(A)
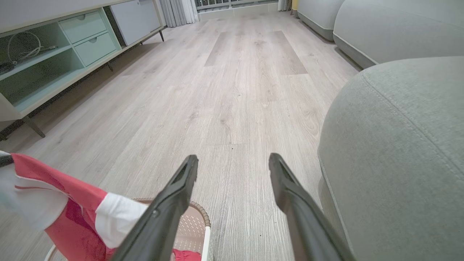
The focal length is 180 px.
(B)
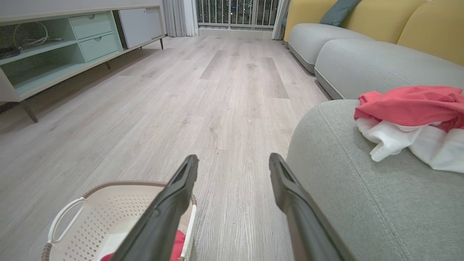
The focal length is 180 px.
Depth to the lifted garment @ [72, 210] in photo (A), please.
0.288 m
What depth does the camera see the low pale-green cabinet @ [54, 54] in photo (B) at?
1.267 m
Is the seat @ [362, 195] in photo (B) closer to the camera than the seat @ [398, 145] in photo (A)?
no
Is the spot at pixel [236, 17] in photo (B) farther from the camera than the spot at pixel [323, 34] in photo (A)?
yes
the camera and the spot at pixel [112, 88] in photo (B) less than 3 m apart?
yes
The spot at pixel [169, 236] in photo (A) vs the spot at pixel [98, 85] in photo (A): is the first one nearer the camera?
yes
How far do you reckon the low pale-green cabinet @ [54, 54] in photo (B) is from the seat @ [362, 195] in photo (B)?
1.910 m
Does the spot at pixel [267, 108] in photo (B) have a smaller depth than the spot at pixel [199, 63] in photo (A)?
yes
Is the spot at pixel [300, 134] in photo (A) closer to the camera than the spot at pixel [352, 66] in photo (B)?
yes
